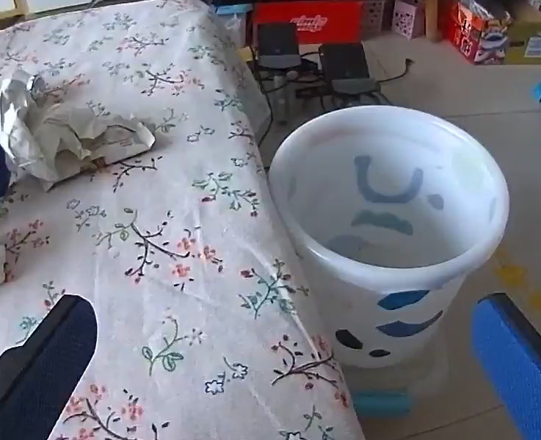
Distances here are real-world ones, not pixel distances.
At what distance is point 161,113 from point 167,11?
0.219 meters

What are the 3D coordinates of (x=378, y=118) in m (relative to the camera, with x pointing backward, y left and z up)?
(-0.394, -0.098, 0.091)

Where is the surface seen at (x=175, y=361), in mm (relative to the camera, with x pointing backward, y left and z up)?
(-223, 49, -74)

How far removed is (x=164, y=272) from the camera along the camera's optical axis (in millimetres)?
263

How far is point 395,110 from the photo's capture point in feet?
1.273

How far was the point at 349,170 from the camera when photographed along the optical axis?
43.4cm

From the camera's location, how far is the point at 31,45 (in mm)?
468

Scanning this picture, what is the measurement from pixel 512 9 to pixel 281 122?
0.772 m

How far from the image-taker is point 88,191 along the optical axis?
31.0 centimetres

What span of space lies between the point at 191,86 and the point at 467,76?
86.2 cm

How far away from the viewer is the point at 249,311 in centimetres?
24.5

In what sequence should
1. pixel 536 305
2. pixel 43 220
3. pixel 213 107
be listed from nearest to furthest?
pixel 43 220 → pixel 213 107 → pixel 536 305

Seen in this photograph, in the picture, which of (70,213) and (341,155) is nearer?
(70,213)

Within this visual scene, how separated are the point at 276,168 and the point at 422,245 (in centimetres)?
20.4

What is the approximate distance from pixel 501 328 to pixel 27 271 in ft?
0.880

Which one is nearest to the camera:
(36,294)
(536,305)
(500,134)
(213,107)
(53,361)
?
(53,361)

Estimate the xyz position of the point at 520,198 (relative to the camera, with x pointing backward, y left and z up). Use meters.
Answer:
(-0.738, -0.455, 0.029)

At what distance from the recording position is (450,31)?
1096 millimetres

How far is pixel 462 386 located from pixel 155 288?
447 millimetres

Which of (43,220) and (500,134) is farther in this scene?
(500,134)

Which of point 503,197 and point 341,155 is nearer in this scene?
point 503,197

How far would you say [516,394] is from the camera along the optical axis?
8.5cm

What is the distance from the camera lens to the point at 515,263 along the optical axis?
645mm
